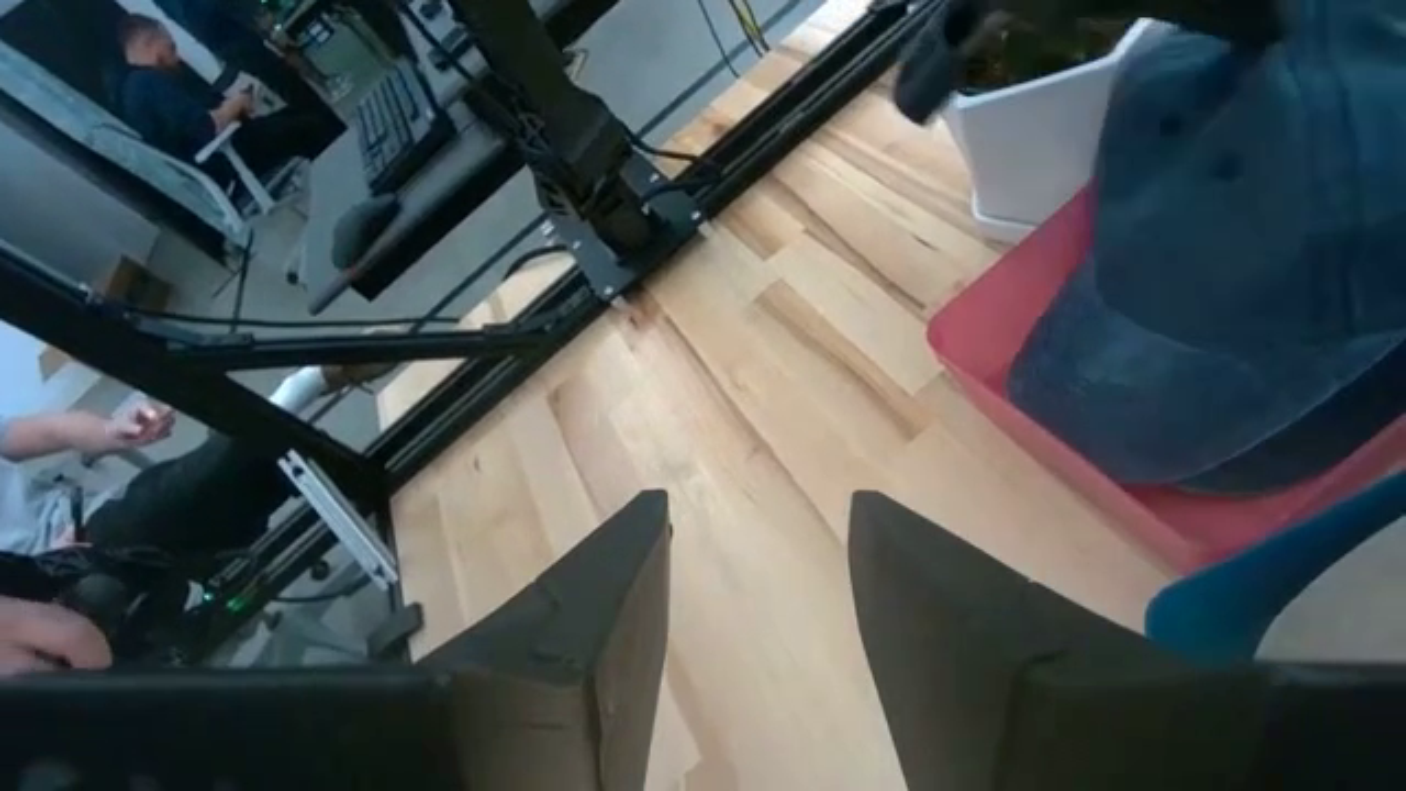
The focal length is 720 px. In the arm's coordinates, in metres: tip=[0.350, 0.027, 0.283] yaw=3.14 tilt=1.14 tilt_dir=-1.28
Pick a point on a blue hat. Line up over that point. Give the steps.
Blue hat: at (1222, 319)
Spot straight below the gripper: below the image
Gap right in the image ≈ 0.121 m
Gap up in the image ≈ 0.165 m
Image right, in the arm's axes = (cos(yaw), sin(yaw)) = (cos(3.14), sin(3.14)) = (-1.000, 0.002)
Image up, in the arm's axes = (-sin(yaw), cos(yaw)) = (-0.002, -1.000)
Move = gap right · image right + gap up · image up = 0.121 · (-1.000, 0.002) + 0.165 · (-0.002, -1.000) = (-0.121, -0.165) m
Goal = tip + move = (0.350, 0.027) + (-0.121, -0.165) = (0.229, -0.138) m
Distance to move = √((-0.121)² + (-0.165)²) = 0.205 m
Lined up before moving (within 0.02 m)? 0.205 ≥ 0.02, so no
